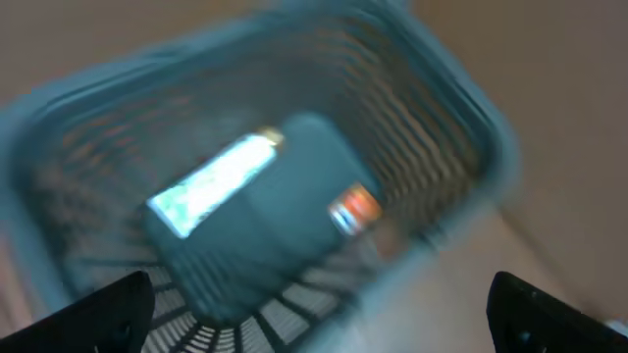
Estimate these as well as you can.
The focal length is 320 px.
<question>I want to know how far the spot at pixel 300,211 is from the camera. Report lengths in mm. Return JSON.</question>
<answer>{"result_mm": 529}</answer>
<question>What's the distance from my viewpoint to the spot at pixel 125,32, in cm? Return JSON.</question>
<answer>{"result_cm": 48.6}</answer>
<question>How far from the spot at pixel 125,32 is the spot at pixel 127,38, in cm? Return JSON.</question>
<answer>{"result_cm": 1.0}</answer>
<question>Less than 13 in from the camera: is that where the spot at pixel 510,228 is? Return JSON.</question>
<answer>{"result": false}</answer>
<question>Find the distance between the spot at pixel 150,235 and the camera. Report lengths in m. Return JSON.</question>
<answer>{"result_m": 0.454}</answer>
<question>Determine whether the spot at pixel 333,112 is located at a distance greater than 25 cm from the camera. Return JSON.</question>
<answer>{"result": true}</answer>
